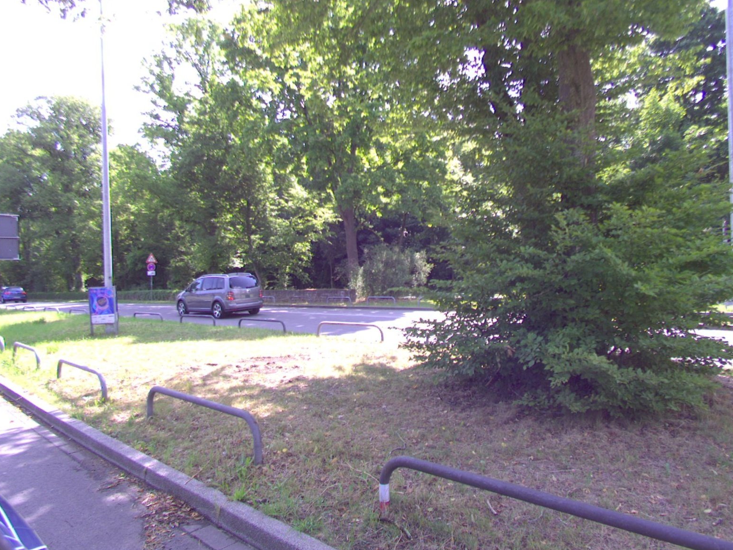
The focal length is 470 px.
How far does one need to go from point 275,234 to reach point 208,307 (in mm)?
13122

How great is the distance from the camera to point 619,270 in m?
3.85

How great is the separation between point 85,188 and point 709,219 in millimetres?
58688

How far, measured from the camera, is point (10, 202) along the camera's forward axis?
179 feet

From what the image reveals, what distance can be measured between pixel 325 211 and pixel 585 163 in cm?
2770

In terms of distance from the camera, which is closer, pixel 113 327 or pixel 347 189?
pixel 113 327

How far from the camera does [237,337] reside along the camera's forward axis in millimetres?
10256

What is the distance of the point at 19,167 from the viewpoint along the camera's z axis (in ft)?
180

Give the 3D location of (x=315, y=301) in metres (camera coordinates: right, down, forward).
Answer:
(-2.91, 1.48, 26.62)

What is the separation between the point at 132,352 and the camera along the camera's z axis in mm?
8852

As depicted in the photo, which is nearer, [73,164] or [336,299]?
[336,299]

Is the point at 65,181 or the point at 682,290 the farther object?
the point at 65,181

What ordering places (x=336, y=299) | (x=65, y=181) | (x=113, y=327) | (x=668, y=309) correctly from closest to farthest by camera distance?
(x=668, y=309), (x=113, y=327), (x=336, y=299), (x=65, y=181)

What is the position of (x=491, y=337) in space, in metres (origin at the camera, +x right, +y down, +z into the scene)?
(1.26, 0.61, 4.72)

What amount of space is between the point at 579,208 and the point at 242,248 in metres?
30.4

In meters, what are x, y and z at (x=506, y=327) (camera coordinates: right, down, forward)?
(1.51, 0.55, 5.08)

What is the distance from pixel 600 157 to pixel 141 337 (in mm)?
10325

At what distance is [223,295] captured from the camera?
1745 cm

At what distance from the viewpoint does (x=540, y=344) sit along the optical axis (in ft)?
15.3

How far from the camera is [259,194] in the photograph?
29.3m

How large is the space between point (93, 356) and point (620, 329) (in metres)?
8.37

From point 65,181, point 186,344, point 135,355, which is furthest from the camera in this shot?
point 65,181

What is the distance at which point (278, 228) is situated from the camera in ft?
99.8
